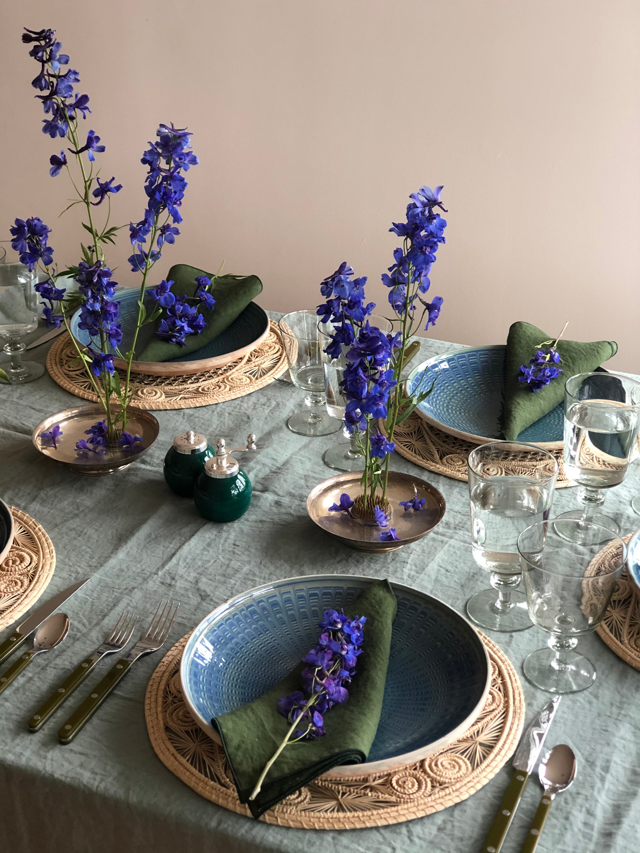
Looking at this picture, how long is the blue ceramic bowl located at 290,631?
11.0 inches.

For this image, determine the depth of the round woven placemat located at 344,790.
41.1 inches.

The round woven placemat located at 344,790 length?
11.5 inches.

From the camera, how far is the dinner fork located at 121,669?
45.9 inches.

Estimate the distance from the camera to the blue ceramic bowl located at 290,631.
47.6 inches.

